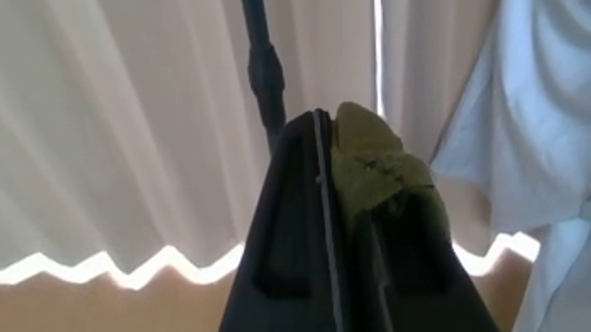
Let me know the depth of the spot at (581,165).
53.6 centimeters
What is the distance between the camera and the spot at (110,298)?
121.2 centimeters
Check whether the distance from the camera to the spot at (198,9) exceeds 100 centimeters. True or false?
false
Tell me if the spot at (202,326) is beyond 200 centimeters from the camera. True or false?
false
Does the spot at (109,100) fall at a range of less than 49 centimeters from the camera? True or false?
false
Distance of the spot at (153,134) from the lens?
86.0 centimeters
